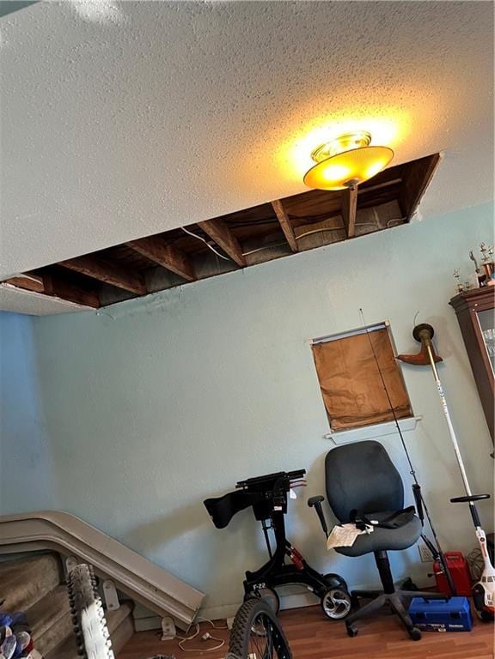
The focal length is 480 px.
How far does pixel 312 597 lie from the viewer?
338cm

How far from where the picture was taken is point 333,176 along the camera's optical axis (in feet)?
6.63

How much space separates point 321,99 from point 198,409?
2537 millimetres

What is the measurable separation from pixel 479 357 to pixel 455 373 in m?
0.27

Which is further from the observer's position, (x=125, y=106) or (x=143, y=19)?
(x=125, y=106)

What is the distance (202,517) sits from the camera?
3.60m

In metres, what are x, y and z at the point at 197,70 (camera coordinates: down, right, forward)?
(-0.75, -0.15, 1.40)

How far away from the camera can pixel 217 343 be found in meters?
3.70

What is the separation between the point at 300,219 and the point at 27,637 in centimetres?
289

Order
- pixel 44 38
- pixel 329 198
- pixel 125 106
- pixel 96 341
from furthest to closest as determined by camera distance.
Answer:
pixel 96 341 → pixel 329 198 → pixel 125 106 → pixel 44 38

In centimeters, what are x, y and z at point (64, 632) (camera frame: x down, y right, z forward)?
(197, -119, 314)

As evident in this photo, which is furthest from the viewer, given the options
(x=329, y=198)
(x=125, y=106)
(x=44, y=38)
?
(x=329, y=198)

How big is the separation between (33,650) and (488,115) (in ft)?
10.6

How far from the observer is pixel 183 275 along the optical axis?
3.50m

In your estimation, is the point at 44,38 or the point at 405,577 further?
the point at 405,577

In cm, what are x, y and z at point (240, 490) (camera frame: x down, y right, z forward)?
(112, -5, 336)

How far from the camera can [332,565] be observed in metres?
3.36

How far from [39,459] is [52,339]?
974 mm

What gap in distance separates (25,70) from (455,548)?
11.5ft

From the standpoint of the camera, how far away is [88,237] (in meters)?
2.39

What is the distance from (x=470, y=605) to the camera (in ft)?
9.45

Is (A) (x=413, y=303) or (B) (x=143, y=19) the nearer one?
(B) (x=143, y=19)

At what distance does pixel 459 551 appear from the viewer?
3213 millimetres
